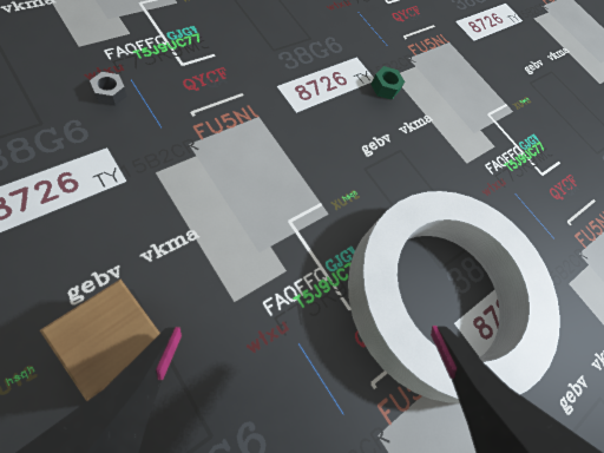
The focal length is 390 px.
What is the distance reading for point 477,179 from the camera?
0.880 feet

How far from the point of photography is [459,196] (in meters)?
0.228

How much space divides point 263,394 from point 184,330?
1.90 inches

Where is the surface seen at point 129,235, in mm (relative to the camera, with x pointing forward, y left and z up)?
(200, 89, -5)

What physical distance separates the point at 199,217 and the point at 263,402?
100 mm

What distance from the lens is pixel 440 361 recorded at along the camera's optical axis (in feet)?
0.605

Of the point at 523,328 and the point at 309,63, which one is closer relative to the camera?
the point at 523,328

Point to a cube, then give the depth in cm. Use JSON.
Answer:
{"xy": [100, 337], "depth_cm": 14.9}

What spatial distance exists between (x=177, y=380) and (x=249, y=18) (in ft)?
0.803

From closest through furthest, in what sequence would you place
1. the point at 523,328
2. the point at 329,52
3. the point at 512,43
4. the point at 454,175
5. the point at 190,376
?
1. the point at 190,376
2. the point at 523,328
3. the point at 454,175
4. the point at 329,52
5. the point at 512,43

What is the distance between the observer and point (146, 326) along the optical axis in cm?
15.5

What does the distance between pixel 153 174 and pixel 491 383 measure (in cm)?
18.7

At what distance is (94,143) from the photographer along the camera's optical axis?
21.7 cm

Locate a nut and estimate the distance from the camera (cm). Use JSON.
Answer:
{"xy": [105, 83], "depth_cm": 23.0}

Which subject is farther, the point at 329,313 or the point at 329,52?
the point at 329,52

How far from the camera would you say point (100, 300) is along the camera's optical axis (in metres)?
0.155

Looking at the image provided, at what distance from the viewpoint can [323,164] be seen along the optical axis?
24.5 centimetres

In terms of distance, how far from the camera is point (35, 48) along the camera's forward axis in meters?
0.233

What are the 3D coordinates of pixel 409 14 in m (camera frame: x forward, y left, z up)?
(0.326, -0.090, 0.176)
